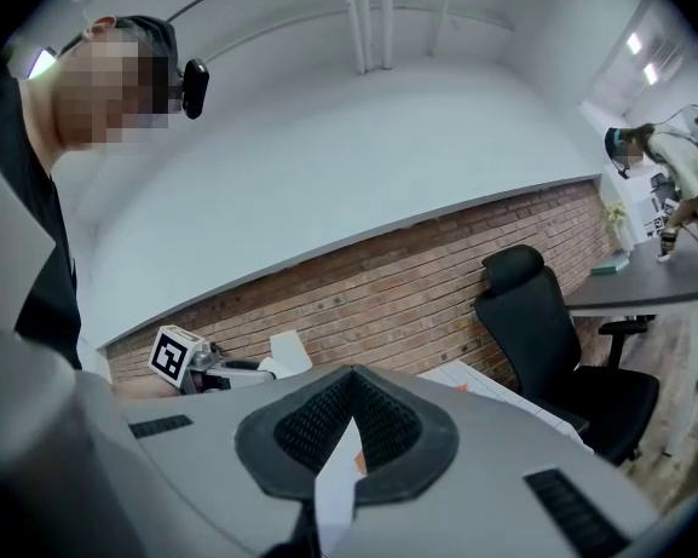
depth of point 398,130: 82.8 centimeters
point 439,247 z distance from camera: 84.3 centimeters
which nearer point 201,159 vs point 439,335: Point 439,335
Euclidean distance point 371,254 to point 228,272: 72.2 centimeters
